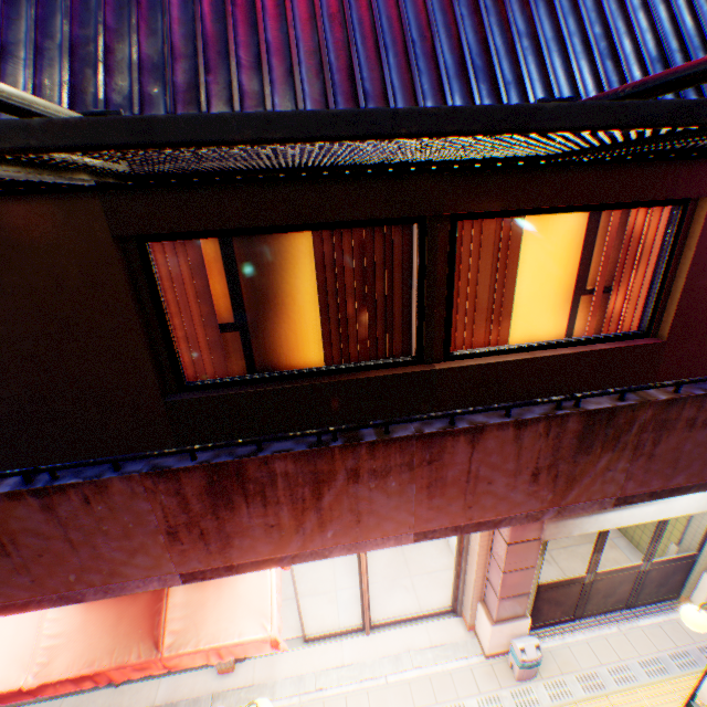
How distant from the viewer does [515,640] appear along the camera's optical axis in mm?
5484

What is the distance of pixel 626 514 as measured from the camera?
493 centimetres

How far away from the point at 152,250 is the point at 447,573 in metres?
7.68

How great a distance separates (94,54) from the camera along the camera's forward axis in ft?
6.13

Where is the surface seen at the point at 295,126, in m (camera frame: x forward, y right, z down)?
(0.86, -0.14, -0.55)

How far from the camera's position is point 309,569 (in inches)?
292

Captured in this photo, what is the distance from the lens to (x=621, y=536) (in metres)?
7.73

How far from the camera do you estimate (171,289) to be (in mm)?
3629

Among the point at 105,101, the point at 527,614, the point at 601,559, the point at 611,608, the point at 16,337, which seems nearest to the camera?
the point at 105,101

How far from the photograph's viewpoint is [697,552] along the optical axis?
600 centimetres

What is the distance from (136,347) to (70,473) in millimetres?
1317

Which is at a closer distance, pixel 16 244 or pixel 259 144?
pixel 259 144

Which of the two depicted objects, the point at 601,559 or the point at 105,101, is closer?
the point at 105,101

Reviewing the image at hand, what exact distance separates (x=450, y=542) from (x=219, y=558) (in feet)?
20.6

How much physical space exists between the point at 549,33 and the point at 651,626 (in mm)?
8739

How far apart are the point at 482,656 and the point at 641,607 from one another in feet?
10.3

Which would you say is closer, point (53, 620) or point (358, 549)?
point (358, 549)

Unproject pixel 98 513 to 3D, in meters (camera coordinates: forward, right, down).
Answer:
(2.55, -1.83, 1.15)

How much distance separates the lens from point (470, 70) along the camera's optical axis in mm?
2057

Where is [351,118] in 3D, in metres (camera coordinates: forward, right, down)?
(0.87, 0.00, -0.58)

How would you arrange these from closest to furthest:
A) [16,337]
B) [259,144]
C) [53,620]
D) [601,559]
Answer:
[259,144], [16,337], [53,620], [601,559]

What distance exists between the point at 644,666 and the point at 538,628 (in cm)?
152

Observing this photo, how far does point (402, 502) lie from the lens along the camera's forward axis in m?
2.96
